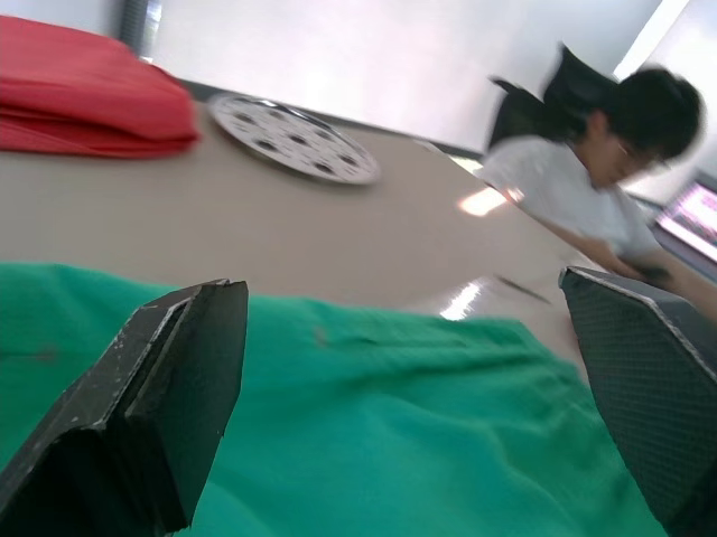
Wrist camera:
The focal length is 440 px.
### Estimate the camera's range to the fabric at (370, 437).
21.0 cm.

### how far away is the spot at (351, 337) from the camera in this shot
The camera is 24.2 cm from the spot at (351, 337).

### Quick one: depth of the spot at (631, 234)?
About 92.8 cm from the camera.

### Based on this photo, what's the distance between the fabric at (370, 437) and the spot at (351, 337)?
About 5.5 cm, straight-line.

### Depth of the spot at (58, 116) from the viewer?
31.7 cm, roughly.

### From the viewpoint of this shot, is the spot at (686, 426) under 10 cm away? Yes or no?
yes

